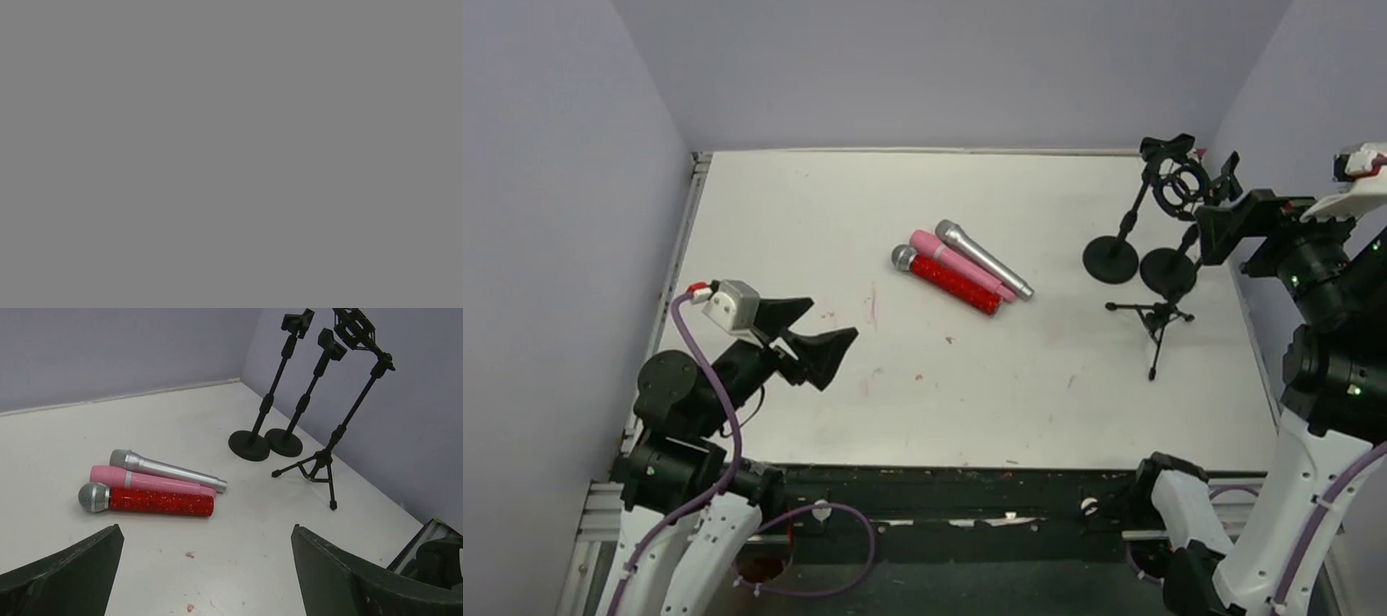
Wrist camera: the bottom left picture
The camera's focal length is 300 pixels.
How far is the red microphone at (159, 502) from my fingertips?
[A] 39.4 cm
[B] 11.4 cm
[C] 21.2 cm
[A] 39.4 cm
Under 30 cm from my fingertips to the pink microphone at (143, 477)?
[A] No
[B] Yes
[A] No
